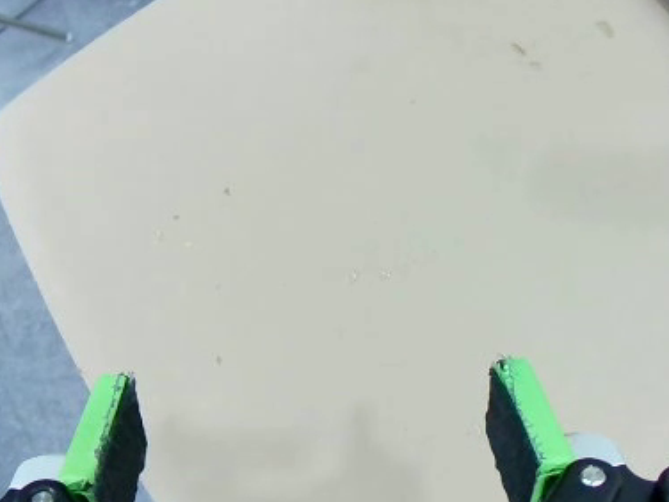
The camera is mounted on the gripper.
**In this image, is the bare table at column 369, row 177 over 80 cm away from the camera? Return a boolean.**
false

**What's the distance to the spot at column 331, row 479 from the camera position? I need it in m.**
0.33 m

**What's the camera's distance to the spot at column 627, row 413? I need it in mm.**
313 mm

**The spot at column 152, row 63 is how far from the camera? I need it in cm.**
39 cm

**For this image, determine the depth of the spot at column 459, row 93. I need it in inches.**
14 in

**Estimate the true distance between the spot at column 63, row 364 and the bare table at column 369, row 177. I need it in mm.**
1242 mm

